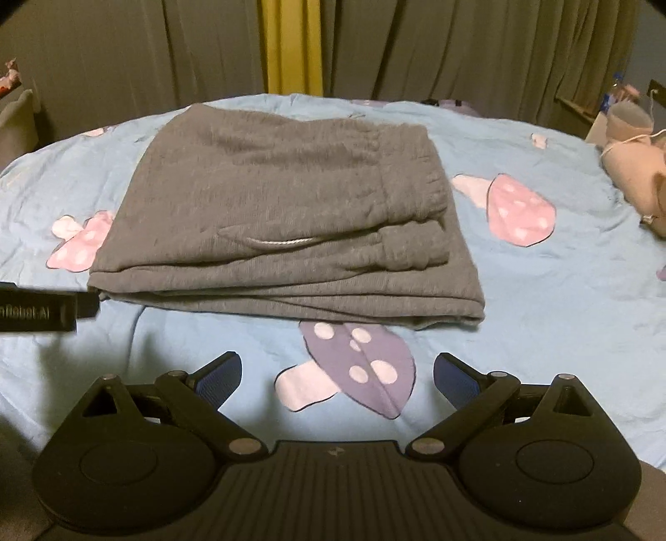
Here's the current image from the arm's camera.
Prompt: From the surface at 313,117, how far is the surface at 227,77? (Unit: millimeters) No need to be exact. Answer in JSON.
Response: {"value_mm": 820}

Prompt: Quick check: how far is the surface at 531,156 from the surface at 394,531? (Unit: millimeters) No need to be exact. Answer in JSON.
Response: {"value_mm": 607}

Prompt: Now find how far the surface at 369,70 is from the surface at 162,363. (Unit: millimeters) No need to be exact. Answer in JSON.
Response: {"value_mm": 1253}

